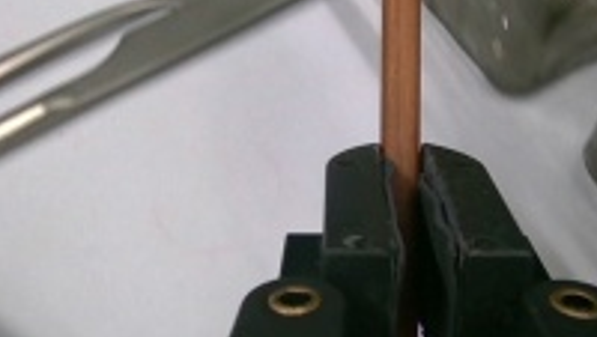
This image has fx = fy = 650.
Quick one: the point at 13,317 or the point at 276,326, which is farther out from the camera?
the point at 13,317
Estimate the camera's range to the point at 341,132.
about 20.4 cm
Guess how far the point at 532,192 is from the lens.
about 18.5 cm
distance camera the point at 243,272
about 18.6 cm
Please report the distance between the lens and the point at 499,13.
about 18.0 cm
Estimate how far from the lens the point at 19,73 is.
about 23.1 cm
